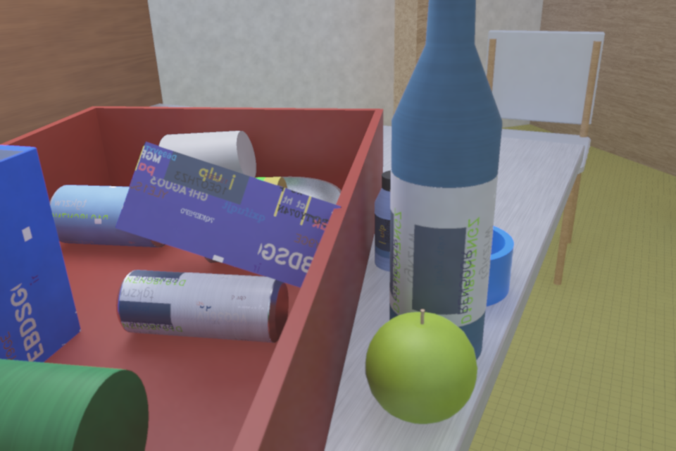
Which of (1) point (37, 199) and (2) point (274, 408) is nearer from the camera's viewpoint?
(2) point (274, 408)

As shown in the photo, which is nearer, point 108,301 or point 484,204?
point 484,204

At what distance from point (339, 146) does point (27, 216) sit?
16.11 inches

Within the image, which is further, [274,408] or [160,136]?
[160,136]

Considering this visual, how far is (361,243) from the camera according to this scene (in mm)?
543

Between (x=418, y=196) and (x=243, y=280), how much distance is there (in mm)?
164

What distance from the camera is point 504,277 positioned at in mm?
526

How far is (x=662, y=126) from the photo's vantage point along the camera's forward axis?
319.3cm

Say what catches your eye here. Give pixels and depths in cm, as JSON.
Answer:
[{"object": "can", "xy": [203, 305], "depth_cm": 45.8}]

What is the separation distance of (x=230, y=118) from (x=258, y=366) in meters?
0.407

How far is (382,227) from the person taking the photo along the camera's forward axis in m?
0.576

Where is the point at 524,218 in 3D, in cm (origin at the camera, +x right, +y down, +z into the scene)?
(22.7, -0.9, 70.6)

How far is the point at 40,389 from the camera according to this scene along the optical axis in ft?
0.931

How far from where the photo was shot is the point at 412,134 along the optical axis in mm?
379

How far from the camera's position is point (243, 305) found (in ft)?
1.487

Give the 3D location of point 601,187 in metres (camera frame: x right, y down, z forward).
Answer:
(1.386, -0.202, 3.047)

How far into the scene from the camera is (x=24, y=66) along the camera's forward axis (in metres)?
1.064

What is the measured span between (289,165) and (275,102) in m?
2.878
